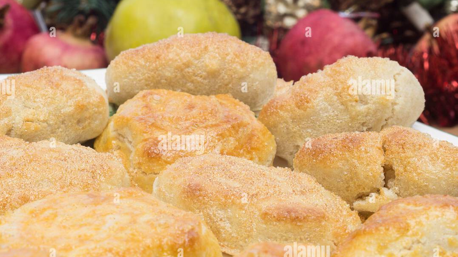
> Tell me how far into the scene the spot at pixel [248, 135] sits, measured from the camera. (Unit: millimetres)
402
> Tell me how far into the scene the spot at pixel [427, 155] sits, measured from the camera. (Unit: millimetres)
375
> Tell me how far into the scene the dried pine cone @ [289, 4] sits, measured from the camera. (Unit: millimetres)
600
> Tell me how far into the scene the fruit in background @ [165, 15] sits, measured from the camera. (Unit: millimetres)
550
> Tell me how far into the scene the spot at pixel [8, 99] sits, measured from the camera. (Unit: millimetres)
408
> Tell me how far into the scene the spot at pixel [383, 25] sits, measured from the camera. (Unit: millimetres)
615
